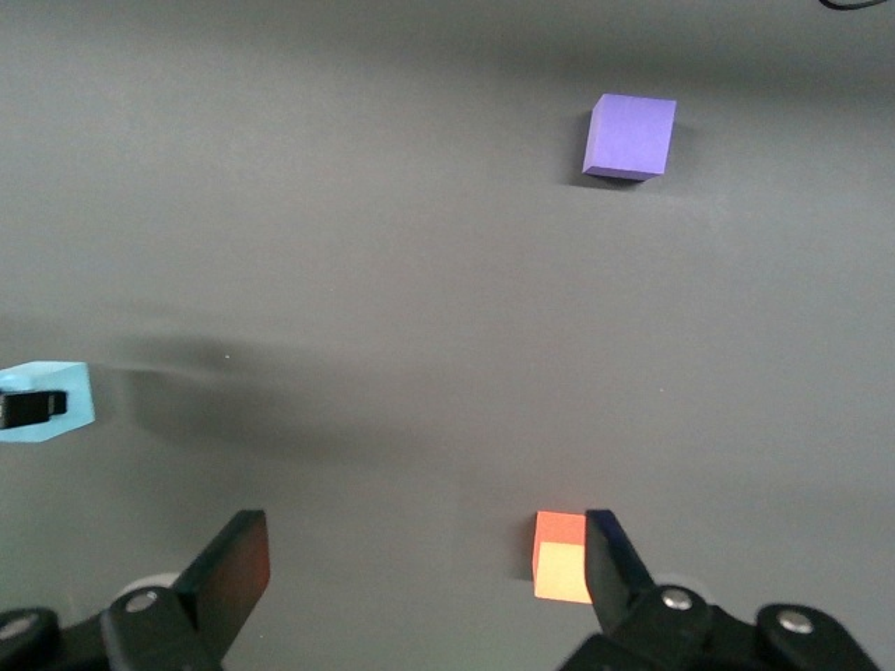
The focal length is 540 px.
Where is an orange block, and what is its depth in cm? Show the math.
Location: (557, 559)
Opposite edges: (562, 513), (562, 600)
Span in pixels = 600 - 513 = 87 px
Real span ≈ 8.5 cm
Distance = focal length × real span / span in pixels = 540 × 8.5 / 87 = 52.8 cm
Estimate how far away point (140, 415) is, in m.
0.62
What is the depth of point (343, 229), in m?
0.56
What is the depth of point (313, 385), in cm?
59.2
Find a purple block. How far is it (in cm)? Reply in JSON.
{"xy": [629, 139], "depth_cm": 46.2}
